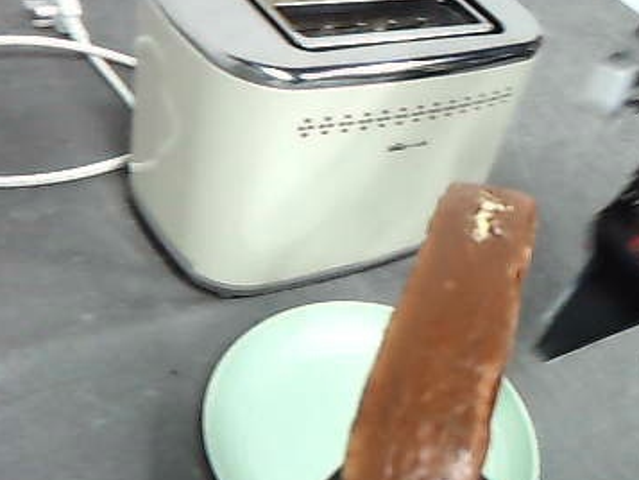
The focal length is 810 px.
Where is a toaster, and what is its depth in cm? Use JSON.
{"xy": [306, 126], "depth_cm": 45.0}
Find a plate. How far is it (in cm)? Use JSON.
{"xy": [287, 385], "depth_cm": 50.0}
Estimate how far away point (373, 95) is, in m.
0.461
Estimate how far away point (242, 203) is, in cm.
48.0
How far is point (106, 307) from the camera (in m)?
0.515
